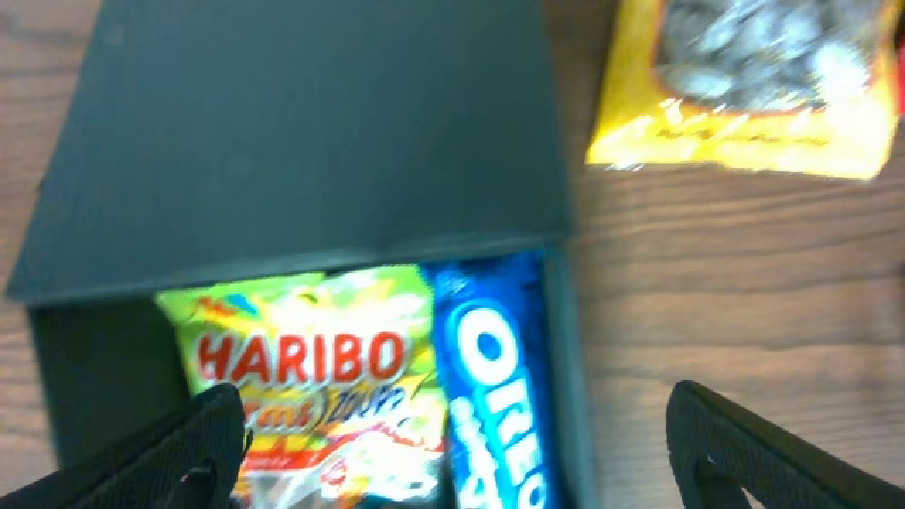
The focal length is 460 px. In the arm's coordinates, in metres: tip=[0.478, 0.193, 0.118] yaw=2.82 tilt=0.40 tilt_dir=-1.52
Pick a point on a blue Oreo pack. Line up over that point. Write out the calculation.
Blue Oreo pack: at (488, 290)
Going straight down, the gripper lands at: (482, 331)
Error right in the picture ≈ 0.002 m
Error up in the picture ≈ 0.015 m
Picture right, in the arm's axes = (cos(yaw), sin(yaw)) = (cos(2.82), sin(2.82)) = (-0.949, 0.316)
Picture up, in the arm's axes = (-sin(yaw), cos(yaw)) = (-0.316, -0.949)
Move = error right × picture right + error up × picture up = 0.002 × (-0.949, 0.316) + 0.015 × (-0.316, -0.949) = (-0.007, -0.014) m
Goal = tip + move = (0.478, 0.193) + (-0.007, -0.014) = (0.471, 0.179) m
Length of the move = √((-0.007)² + (-0.014)²) = 0.016 m
Lined up before moving (within 0.02 m)? 0.016 < 0.02, so yes
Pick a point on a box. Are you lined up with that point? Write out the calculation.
Box: at (313, 135)
Going straight down, the gripper lands at: (482, 331)
Error right in the picture ≈ -0.058 m
Error up in the picture ≈ 0.071 m
Picture right, in the arm's axes = (cos(yaw), sin(yaw)) = (cos(2.82), sin(2.82)) = (-0.949, 0.316)
Picture up, in the arm's axes = (-sin(yaw), cos(yaw)) = (-0.316, -0.949)
Move = error right × picture right + error up × picture up = -0.058 × (-0.949, 0.316) + 0.071 × (-0.316, -0.949) = (0.033, -0.086) m
Goal = tip + move = (0.478, 0.193) + (0.033, -0.086) = (0.511, 0.107) m
Length of the move = √(0.033² + (-0.086)²) = 0.092 m
Lined up (within 0.02 m)? 0.092 ≥ 0.02, so no
